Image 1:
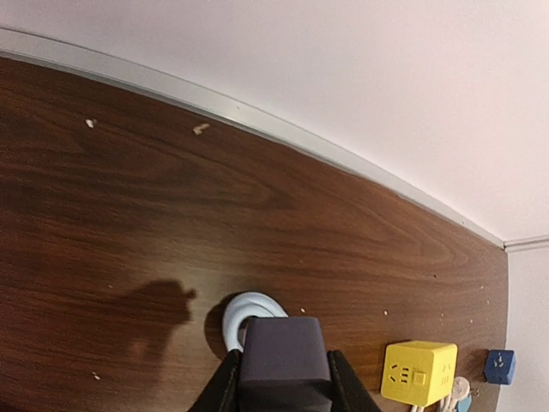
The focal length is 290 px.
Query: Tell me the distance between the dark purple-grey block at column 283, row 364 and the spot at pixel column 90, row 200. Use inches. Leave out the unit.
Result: 5.8
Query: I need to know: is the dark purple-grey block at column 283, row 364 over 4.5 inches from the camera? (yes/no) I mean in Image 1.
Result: no
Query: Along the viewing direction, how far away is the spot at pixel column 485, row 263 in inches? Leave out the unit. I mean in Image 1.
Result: 19.5
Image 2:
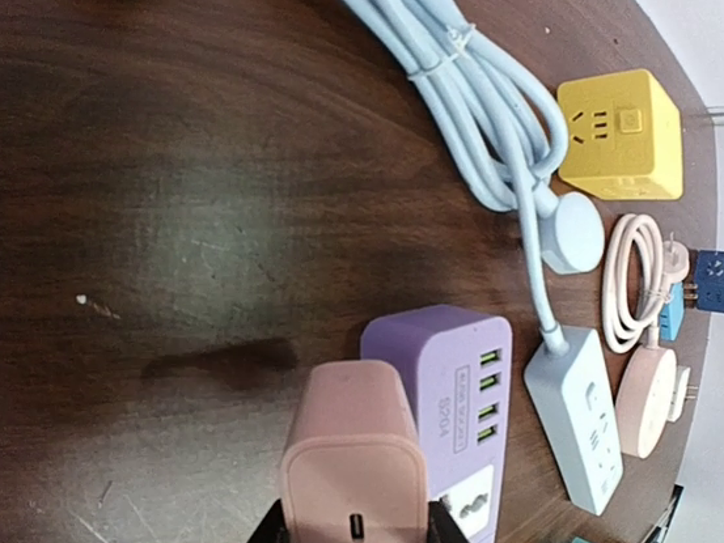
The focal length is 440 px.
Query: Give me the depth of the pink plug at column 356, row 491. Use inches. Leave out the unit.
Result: 2.9
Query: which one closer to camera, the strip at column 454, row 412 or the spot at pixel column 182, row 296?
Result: spot at pixel column 182, row 296
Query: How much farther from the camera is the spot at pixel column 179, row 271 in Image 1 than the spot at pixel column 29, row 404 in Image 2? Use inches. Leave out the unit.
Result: 3.2
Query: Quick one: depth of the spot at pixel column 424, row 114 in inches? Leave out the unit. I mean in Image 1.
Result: 8.3
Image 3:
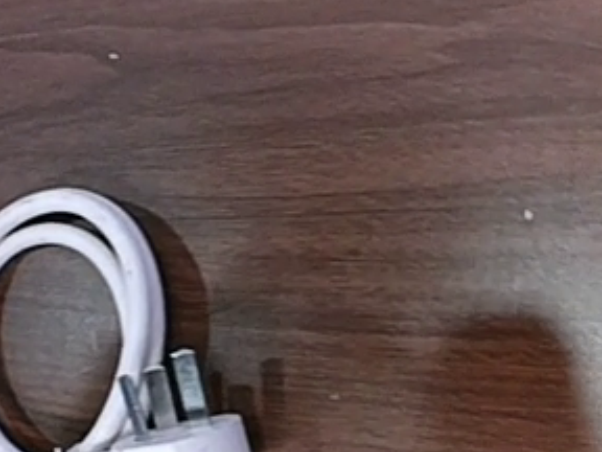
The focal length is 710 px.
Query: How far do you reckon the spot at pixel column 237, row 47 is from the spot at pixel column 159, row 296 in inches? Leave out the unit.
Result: 3.3
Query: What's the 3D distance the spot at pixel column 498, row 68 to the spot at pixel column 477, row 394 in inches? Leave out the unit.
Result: 3.6
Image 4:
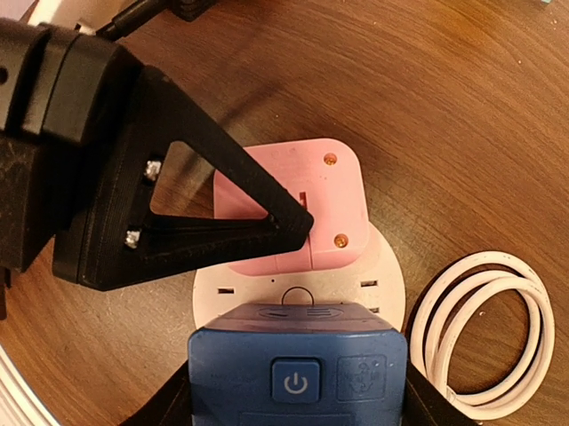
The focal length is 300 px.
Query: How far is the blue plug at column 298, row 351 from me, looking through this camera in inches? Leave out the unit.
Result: 2.9
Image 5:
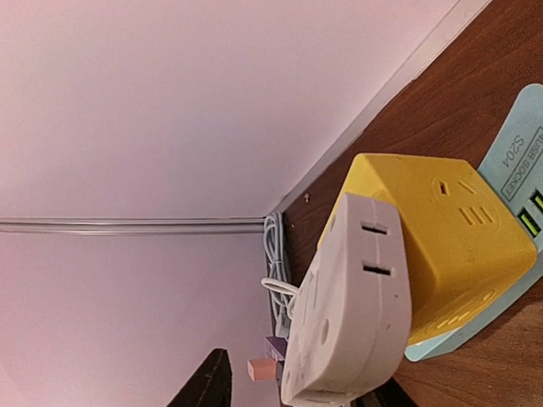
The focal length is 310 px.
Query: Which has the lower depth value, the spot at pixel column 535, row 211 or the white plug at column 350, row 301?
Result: white plug at column 350, row 301
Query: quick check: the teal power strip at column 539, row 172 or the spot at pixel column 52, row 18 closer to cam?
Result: teal power strip at column 539, row 172
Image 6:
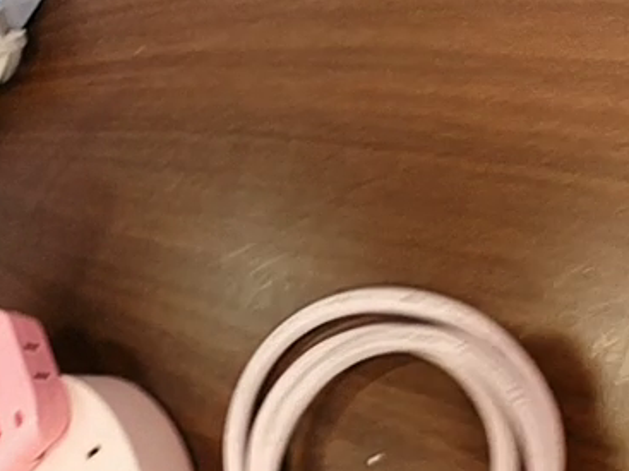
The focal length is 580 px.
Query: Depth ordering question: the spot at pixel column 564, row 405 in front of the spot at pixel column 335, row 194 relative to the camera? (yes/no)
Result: yes
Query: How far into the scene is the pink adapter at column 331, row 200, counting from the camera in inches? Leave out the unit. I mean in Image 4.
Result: 5.1
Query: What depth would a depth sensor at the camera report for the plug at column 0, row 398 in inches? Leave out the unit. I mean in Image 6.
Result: 7.3
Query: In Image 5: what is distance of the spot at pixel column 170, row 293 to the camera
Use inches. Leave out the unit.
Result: 25.2
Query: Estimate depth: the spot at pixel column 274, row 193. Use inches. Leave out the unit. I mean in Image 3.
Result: 8.2
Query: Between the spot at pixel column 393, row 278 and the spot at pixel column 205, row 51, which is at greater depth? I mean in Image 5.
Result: spot at pixel column 205, row 51
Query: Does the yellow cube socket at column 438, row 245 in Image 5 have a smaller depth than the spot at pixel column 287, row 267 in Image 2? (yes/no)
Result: yes
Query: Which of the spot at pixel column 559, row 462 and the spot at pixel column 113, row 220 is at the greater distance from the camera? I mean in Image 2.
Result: spot at pixel column 559, row 462
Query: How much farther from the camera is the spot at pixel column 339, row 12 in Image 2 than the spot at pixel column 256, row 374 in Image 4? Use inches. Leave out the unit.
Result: 2.7
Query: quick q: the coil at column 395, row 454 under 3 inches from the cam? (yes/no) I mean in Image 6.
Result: no
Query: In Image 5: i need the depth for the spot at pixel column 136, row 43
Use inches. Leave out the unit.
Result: 7.5
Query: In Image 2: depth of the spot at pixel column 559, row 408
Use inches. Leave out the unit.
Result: 8.2
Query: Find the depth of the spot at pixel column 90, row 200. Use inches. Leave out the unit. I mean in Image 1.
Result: 5.8
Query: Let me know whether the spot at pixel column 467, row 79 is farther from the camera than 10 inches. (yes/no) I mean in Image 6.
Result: no
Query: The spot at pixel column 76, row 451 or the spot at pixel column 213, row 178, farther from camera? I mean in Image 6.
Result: spot at pixel column 213, row 178
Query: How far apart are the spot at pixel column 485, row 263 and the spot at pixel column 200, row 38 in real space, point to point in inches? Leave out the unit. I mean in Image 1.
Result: 24.5
